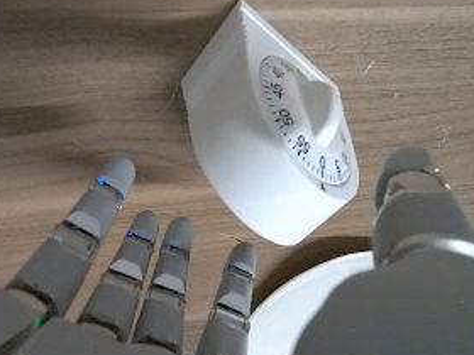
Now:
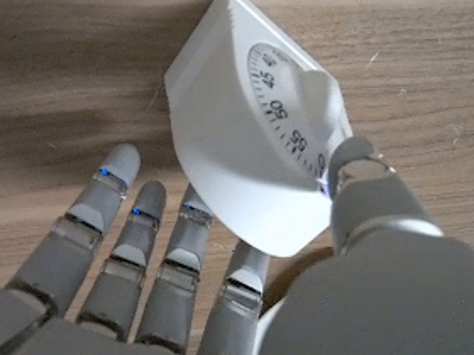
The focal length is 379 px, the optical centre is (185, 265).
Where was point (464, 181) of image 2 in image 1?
[452, 177]
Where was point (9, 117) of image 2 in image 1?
[38, 117]
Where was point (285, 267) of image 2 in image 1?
[287, 255]
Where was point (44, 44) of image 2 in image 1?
[74, 52]
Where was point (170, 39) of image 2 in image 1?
[186, 49]
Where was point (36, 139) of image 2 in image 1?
[61, 136]
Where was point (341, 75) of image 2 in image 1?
[340, 81]
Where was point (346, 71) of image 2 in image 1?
[344, 77]
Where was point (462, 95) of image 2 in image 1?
[451, 99]
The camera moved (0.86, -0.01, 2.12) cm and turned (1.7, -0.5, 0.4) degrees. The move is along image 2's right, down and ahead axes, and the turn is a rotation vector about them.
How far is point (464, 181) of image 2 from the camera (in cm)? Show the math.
Match in image 1: (452, 177)
Lens distortion: small, but non-square pixels can throw off triangulation
Depth ≈ 26.3 cm
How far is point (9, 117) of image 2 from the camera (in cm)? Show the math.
Match in image 1: (38, 117)
Lens distortion: small, but non-square pixels can throw off triangulation
Depth ≈ 18.9 cm
